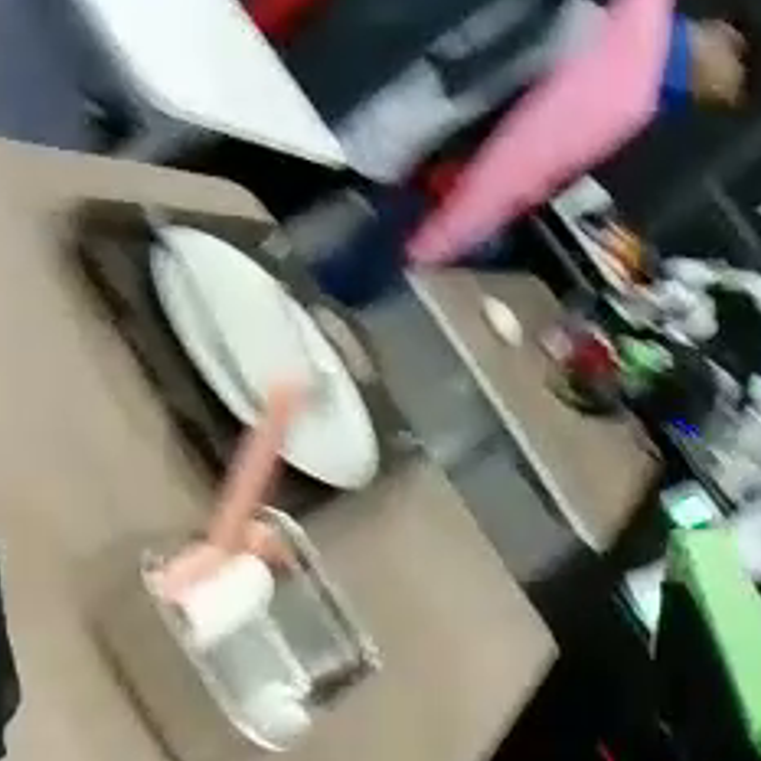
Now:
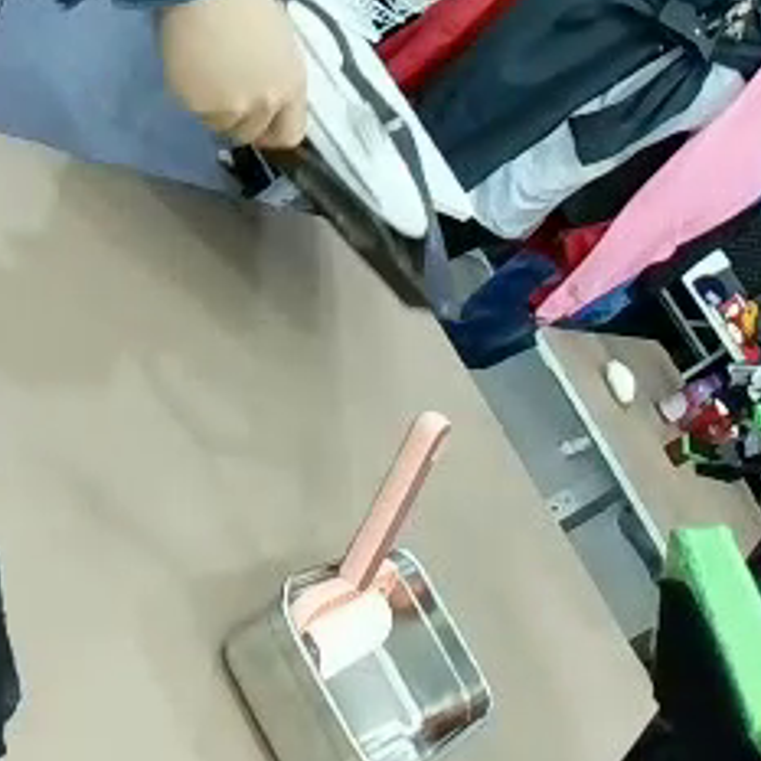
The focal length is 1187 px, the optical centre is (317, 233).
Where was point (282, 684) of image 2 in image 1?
[161, 655]
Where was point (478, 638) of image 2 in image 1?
[356, 593]
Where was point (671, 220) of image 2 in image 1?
[541, 155]
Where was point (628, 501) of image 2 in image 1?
[518, 446]
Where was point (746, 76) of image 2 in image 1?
[611, 10]
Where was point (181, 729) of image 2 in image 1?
[59, 712]
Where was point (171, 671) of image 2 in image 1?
[44, 653]
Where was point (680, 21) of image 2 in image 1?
out of view
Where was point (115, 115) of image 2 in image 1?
out of view
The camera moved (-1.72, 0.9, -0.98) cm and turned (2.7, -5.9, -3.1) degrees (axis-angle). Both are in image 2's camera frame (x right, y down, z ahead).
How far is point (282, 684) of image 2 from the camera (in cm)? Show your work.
In image 1: (161, 655)
Lens distortion: too large to triangulate
Estimated depth ~ 58.5 cm
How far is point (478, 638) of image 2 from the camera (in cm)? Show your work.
In image 1: (356, 593)
Lens distortion: too large to triangulate
Estimated depth ~ 87.7 cm
